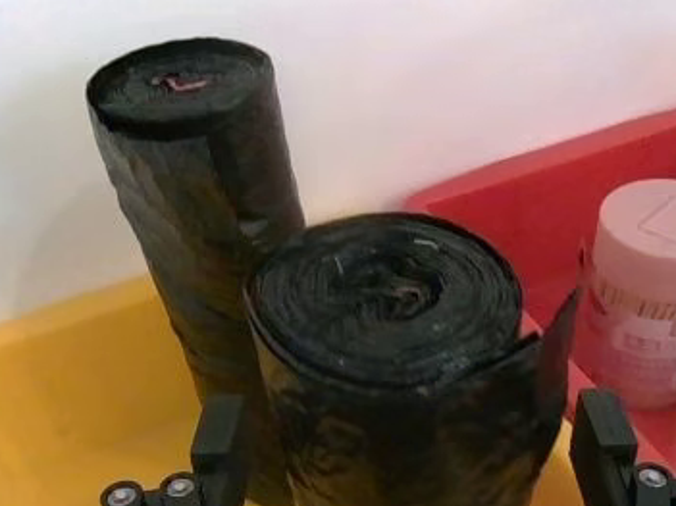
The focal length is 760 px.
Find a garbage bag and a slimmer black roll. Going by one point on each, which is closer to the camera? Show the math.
Garbage bag: at (391, 331), depth ≈ 12.0 cm
Slimmer black roll: at (189, 177), depth ≈ 18.2 cm
Compare the depths: 12.0 < 18.2
Closer to the camera: garbage bag
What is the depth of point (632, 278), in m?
0.276
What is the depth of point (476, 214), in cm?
33.4
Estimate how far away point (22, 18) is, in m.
0.222
